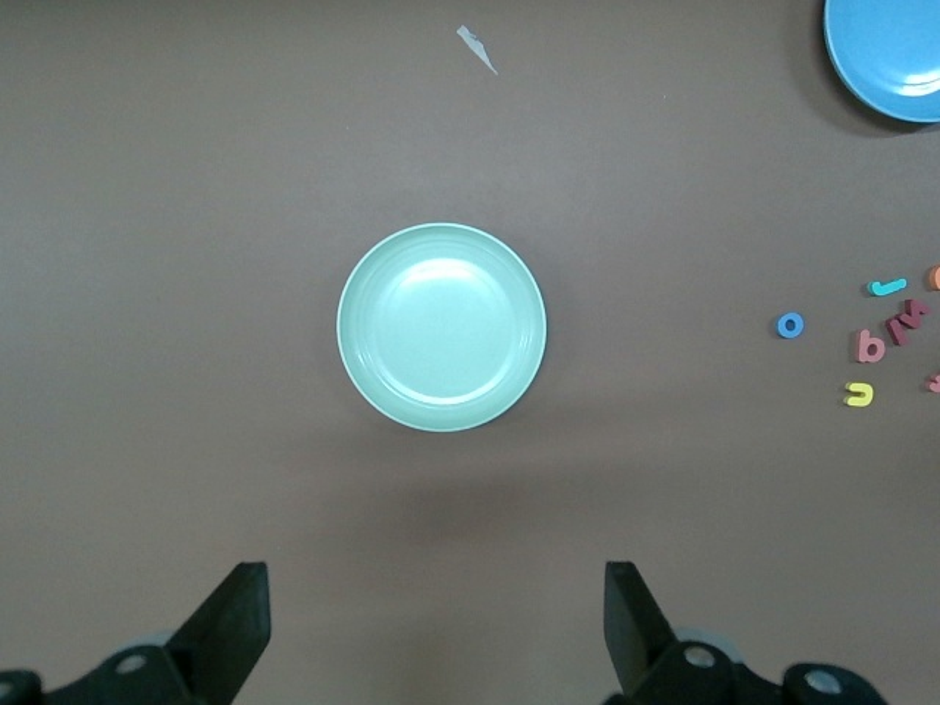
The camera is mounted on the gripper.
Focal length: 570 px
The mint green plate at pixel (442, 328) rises 2 cm from the table.
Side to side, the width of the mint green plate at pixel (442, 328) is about 20 cm.
